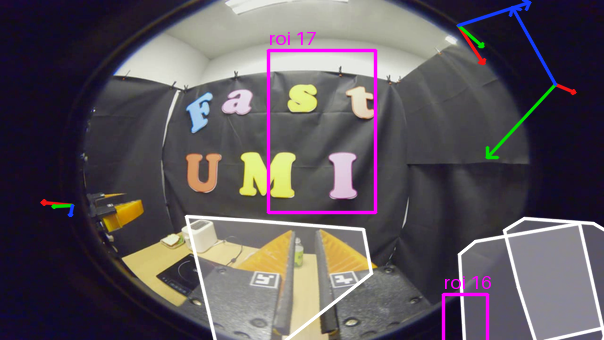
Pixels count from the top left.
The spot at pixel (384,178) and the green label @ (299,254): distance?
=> ~69.4 centimetres.
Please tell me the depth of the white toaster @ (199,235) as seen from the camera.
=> ~62.5 centimetres.
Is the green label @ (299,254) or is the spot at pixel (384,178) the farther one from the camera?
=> The spot at pixel (384,178).
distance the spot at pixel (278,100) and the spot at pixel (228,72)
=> ~69.4 centimetres.
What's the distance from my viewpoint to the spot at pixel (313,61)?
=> ~92.1 centimetres.
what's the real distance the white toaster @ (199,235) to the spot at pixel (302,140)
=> ~88.4 centimetres.
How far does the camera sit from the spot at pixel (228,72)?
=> ~94.8 centimetres.
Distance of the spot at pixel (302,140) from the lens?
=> ~91.8 centimetres.
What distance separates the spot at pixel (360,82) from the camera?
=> ~86.3 centimetres.
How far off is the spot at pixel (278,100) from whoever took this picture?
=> ~92.5 centimetres.
